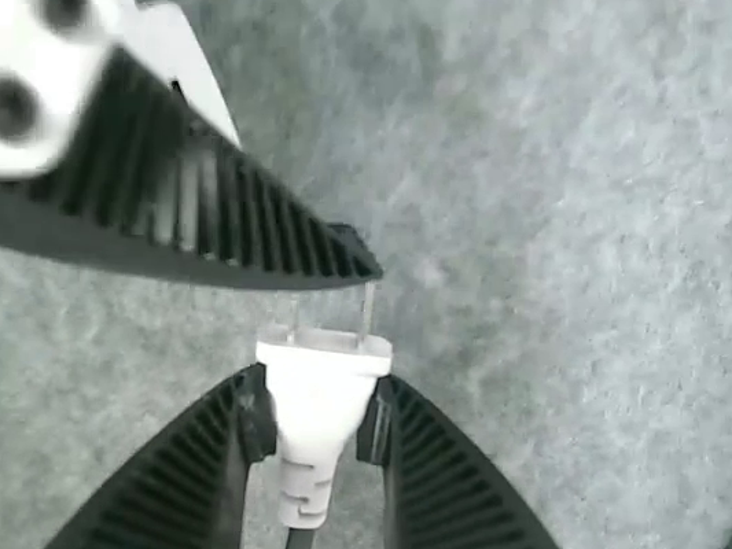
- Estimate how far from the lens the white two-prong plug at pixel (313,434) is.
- About 0.113m
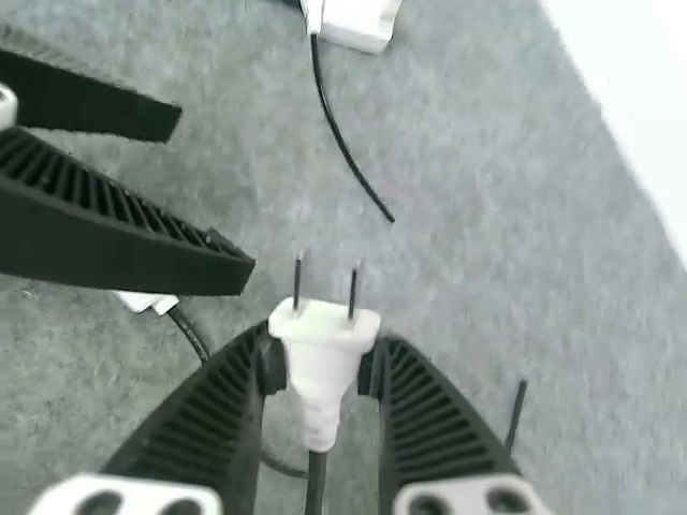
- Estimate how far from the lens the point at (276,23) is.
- About 0.306m
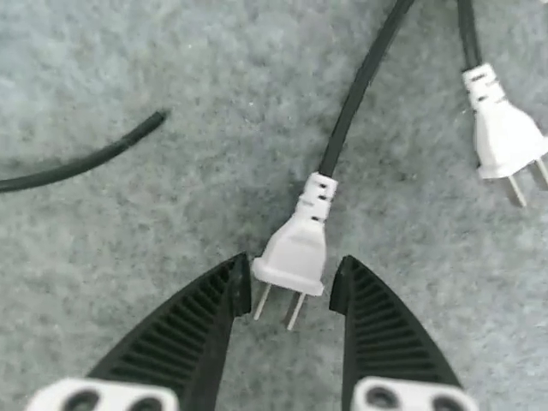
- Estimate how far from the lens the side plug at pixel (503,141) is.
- About 0.140m
